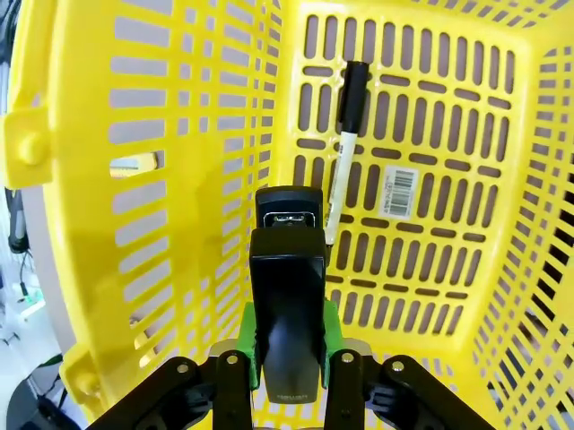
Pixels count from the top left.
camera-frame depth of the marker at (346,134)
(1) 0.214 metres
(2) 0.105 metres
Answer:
(1) 0.214 metres
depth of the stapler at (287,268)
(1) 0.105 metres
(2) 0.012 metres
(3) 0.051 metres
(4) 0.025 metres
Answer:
(1) 0.105 metres
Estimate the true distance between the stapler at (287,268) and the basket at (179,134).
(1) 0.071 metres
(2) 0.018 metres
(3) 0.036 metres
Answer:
(1) 0.071 metres
